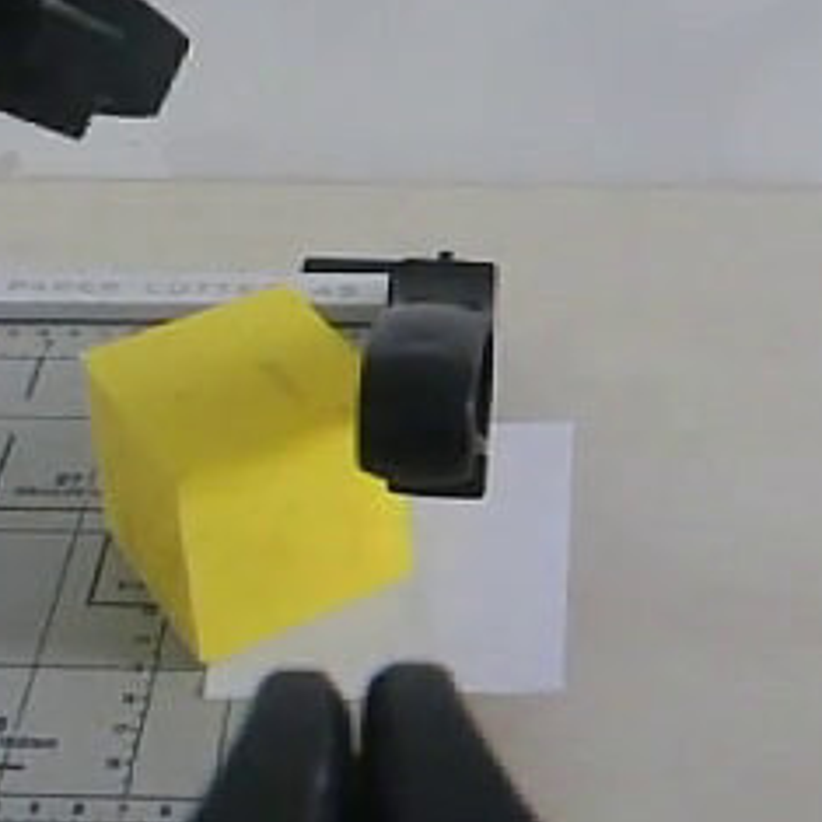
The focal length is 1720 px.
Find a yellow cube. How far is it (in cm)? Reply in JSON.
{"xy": [250, 522], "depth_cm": 41.3}
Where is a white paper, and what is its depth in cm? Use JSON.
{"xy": [477, 613], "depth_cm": 46.5}
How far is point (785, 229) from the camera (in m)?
0.663
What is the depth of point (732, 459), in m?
0.549
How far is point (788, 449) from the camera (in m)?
0.552
